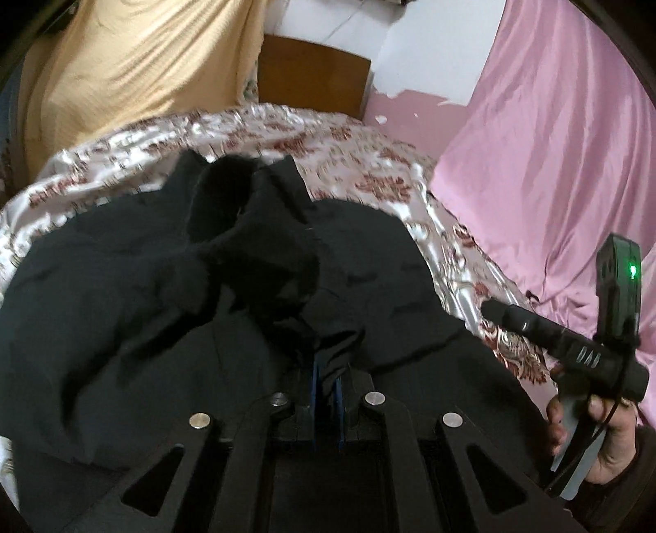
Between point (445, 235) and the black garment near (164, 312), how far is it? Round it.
0.49 metres

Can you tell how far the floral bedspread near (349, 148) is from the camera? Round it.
0.77 metres

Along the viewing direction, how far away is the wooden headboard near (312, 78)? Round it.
1.14 metres

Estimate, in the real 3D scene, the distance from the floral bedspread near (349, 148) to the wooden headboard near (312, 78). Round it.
0.87 metres

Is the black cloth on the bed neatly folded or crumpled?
It is crumpled and bunched up.

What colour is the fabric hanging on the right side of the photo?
Pink

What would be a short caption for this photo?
Gripper handling black clothing on a bed

